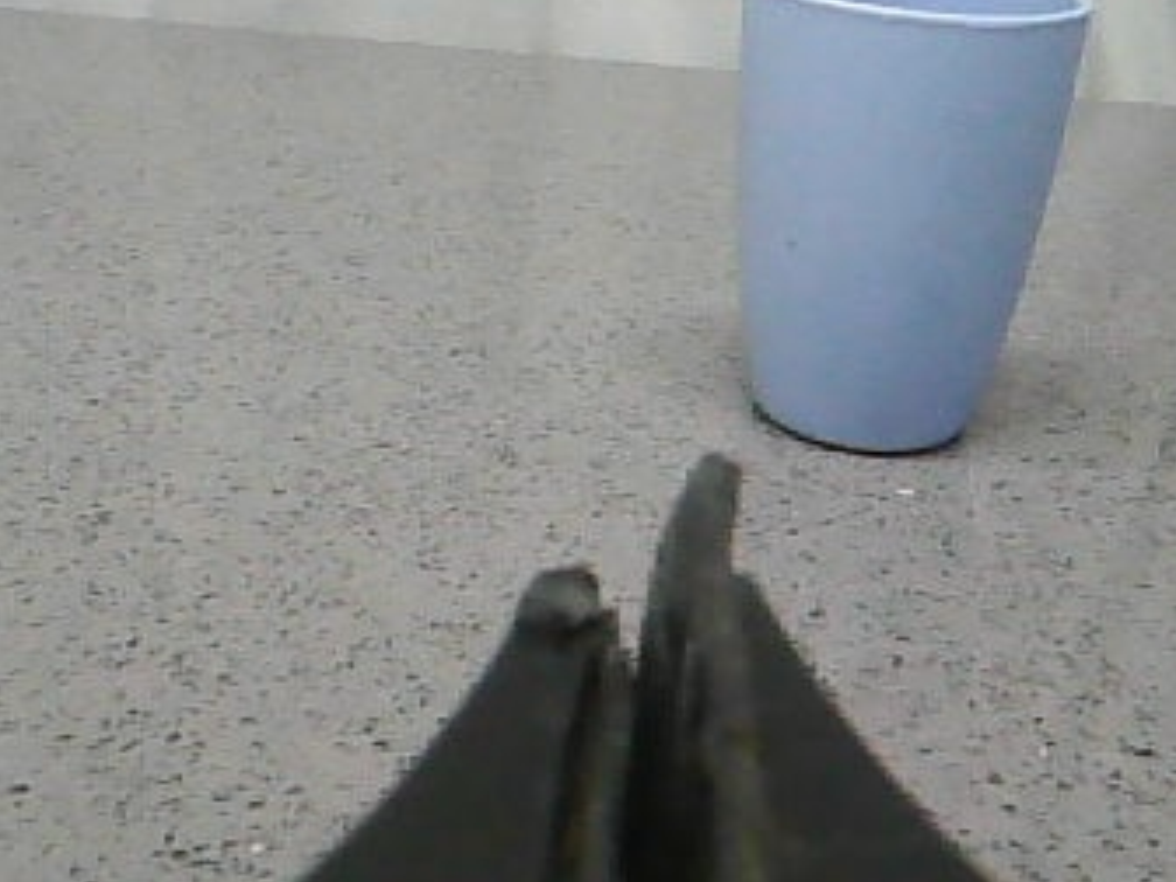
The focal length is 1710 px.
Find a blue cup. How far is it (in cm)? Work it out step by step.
Pixel: (911, 85)
Edges: (741, 199), (1041, 208)
Apparent size = √((1041 − 741)² + (208 − 199)²) = 300 px
True size ≈ 6.8 cm
Depth = focal length × true size / apparent size = 1710 × 6.8 / 300 = 38.8 cm
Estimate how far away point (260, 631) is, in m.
0.31
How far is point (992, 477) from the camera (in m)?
0.40
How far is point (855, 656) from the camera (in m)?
0.32
